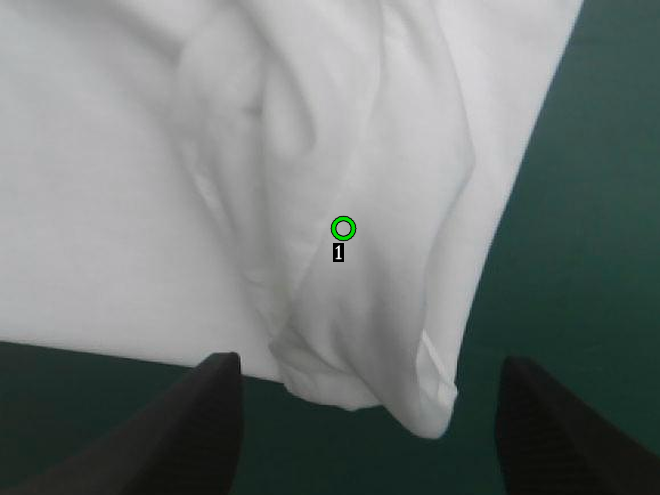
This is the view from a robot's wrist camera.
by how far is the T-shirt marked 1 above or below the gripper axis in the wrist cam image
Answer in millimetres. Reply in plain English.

You need 26 mm up.

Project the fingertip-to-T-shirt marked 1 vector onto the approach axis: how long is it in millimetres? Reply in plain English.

Something like 36 mm.

